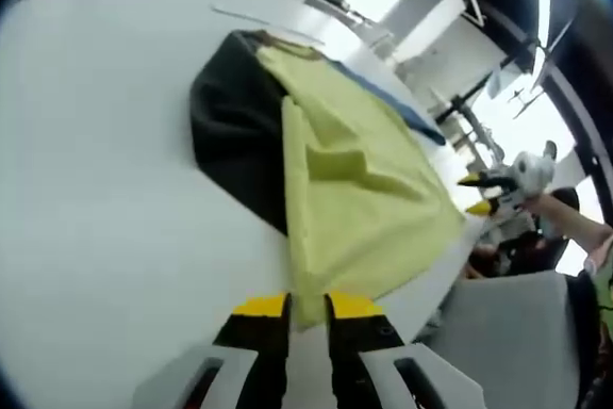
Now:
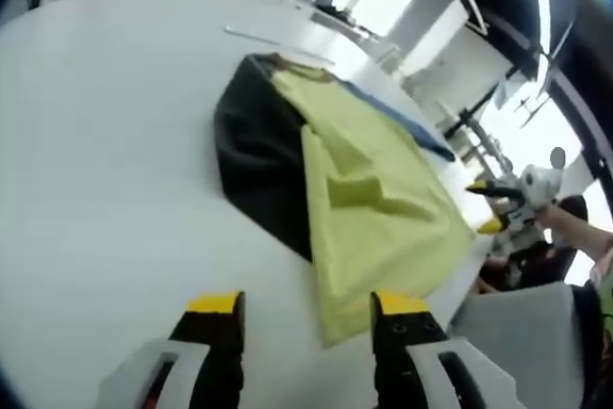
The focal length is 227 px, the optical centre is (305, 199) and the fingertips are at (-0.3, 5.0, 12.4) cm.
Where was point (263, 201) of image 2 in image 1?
[238, 170]
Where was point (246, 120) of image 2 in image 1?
[226, 91]
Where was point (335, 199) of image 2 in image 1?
[315, 171]
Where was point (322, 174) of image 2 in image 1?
[302, 144]
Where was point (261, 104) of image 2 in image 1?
[245, 78]
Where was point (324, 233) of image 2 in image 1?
[300, 205]
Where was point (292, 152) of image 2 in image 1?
[270, 121]
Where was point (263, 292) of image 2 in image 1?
[238, 268]
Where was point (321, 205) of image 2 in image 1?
[299, 176]
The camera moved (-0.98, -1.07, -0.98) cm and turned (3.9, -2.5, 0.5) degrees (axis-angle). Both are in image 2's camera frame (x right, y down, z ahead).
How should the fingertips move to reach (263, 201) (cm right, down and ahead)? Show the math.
In image 1: (238, 170)
Lens distortion: too large to triangulate
Depth ~ 17.3 cm
Right of the camera = (x - centre x) * depth / focal length = (263 - 305) * 17.3 / 227 = -3.2 cm
Down from the camera = (y - centre y) * depth / focal length = (201 - 199) * 17.3 / 227 = 0.2 cm
Offset = (right, down, depth) - fingertips = (-3.2, 0.2, 17.3) - (-0.3, 5.0, 12.4) = (-2.9, -4.8, 4.9) cm
Between the fingers? no
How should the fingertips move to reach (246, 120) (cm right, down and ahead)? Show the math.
In image 1: (226, 91)
Lens distortion: too large to triangulate
Depth ~ 19.6 cm
Right of the camera ~ -5.5 cm
Down from the camera ~ -7.2 cm
Offset = (right, down, depth) - fingertips = (-5.5, -7.2, 19.6) - (-0.3, 5.0, 12.4) = (-5.2, -12.2, 7.2) cm
Between the fingers? no
